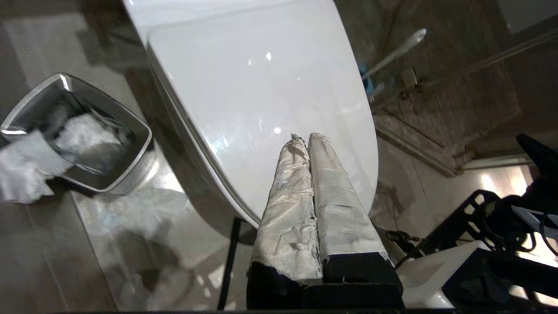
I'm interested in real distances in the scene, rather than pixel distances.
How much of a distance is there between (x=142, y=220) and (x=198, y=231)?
168 mm

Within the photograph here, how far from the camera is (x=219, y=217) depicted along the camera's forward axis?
92.3 centimetres

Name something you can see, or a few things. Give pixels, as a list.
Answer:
- steel waste bin (109,113)

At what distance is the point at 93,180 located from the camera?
588 mm

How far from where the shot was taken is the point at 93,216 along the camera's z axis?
0.820 meters

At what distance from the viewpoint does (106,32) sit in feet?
3.035

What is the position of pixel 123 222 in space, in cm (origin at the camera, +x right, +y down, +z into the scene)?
(-46.4, 17.6, 83.5)

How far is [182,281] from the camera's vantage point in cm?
85.4

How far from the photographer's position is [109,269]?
2.674ft

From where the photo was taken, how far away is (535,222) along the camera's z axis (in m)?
0.635

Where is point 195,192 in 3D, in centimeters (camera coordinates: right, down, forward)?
(-27.6, 9.7, 92.1)

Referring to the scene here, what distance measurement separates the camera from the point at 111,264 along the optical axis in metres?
0.818
